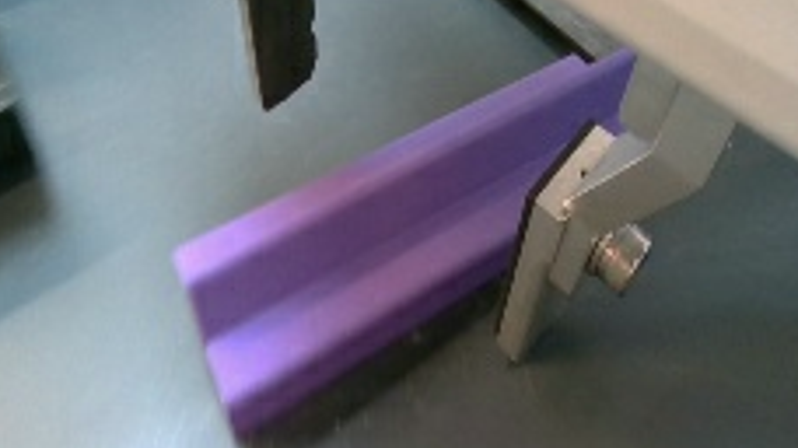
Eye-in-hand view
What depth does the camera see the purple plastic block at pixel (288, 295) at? About 14.2 cm
